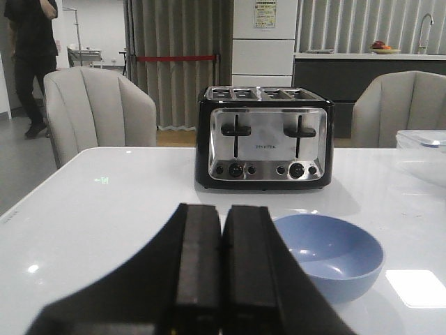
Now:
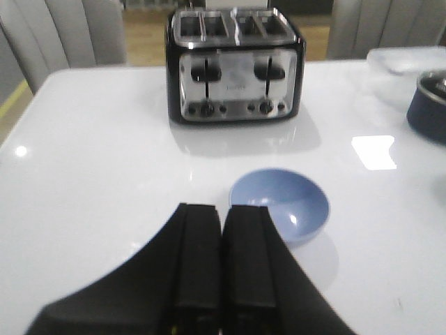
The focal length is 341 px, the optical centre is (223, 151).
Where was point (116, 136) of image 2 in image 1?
[138, 194]
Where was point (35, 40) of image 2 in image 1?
[73, 135]
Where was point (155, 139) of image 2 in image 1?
[178, 197]
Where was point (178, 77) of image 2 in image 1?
[208, 135]
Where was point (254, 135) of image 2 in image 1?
[284, 198]
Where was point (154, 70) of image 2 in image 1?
[183, 148]
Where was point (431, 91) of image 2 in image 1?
out of view
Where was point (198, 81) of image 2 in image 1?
[228, 136]
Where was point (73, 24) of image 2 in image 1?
[111, 124]
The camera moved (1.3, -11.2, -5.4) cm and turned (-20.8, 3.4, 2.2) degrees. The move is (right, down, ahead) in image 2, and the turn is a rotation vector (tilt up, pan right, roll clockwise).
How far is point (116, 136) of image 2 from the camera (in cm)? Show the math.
Same point in image 1: (138, 194)
Lens distortion: small
Without the rotation = (138, 194) rotated by (20.8, -3.4, -2.2) degrees = (113, 72)
Parallax in y = 72 − 136 = -64 px
Pixels from centre = 72 − 151 = -79 px
Depth = (focal length × move down − pixels from centre × move ahead) ÷ parallax = (341 × (-11.2) − (-79) × (-5.4)) ÷ (-64) = (-3819.2 − 426.6) ÷ (-64) = -4245.8 ÷ (-64) = 66.3 cm
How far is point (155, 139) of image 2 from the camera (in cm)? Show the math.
Same point in image 1: (178, 197)
Lens distortion: small
Without the rotation = (178, 197) rotated by (20.8, -3.4, -2.2) degrees = (155, 74)
Parallax in y = 74 − 139 = -65 px
Pixels from centre = 74 − 151 = -77 px
Depth = (focal length × move down − pixels from centre × move ahead) ÷ parallax = (341 × (-11.2) − (-77) × (-5.4)) ÷ (-65) = (-3819.2 − 415.8) ÷ (-65) = -4235 ÷ (-65) = 65.2 cm
